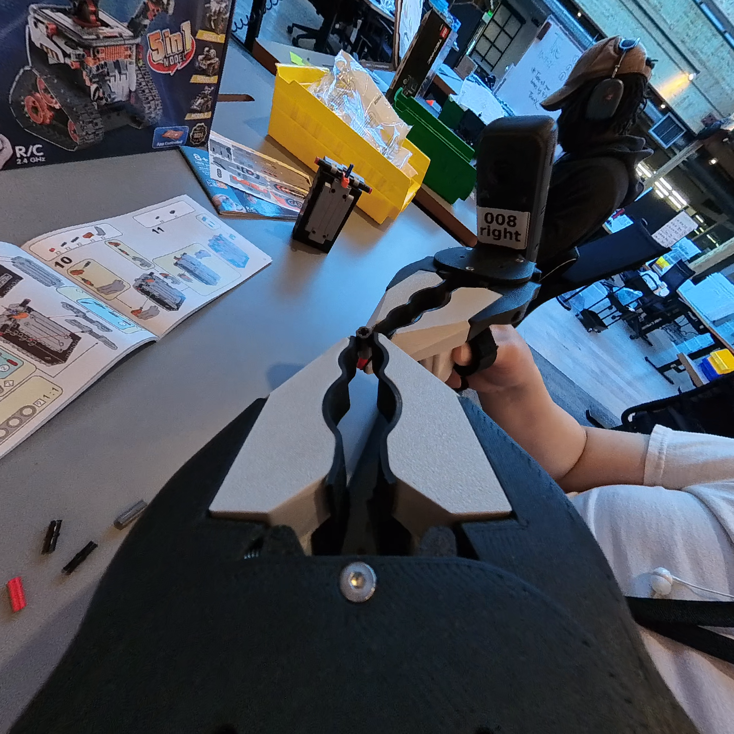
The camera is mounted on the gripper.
camera to pixel 206,492 distance pls
(Unit: cm) Roughly is fine.
=> 7
For this photo, is pixel 377,95 or pixel 666,93 closer to the camera?
=> pixel 377,95
I'm trying to tell which is farther from the camera, pixel 486,513 or pixel 614,294.
=> pixel 614,294
Compared with pixel 148,416, is pixel 270,199 closer to the camera?
=> No
How much is the distance from pixel 377,95 to pixel 206,492? (Unit: cm) Roughly is fine.
=> 80
